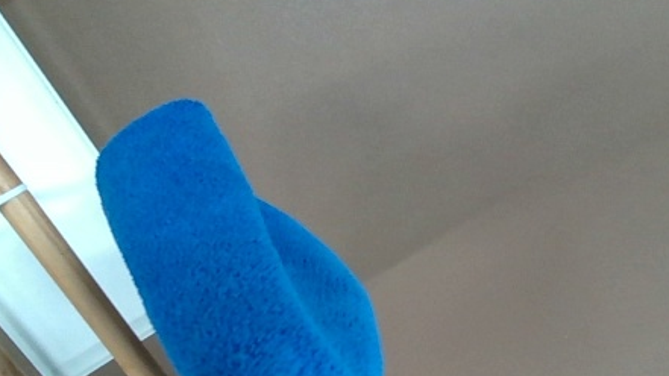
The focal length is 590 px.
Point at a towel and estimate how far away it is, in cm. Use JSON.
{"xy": [263, 322], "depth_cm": 12.6}
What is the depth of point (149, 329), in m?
0.392
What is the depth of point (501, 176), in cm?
45.7
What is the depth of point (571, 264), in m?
0.493
